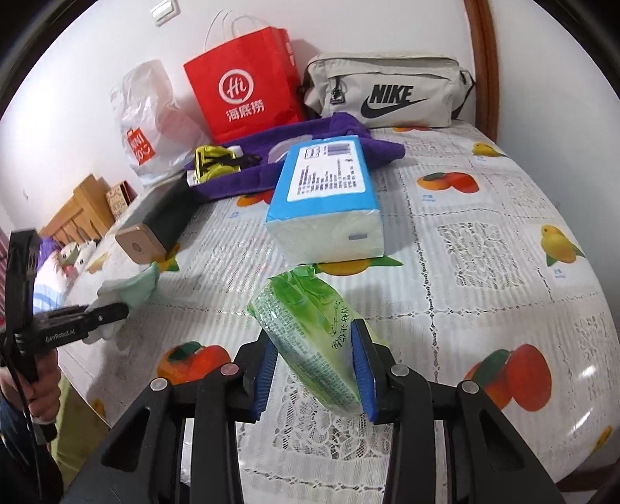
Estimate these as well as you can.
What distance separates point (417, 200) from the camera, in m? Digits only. 0.246
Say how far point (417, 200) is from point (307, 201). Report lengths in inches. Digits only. 5.5
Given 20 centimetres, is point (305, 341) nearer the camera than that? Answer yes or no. yes
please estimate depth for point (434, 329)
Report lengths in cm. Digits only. 14.9
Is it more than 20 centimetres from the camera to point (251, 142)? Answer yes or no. yes
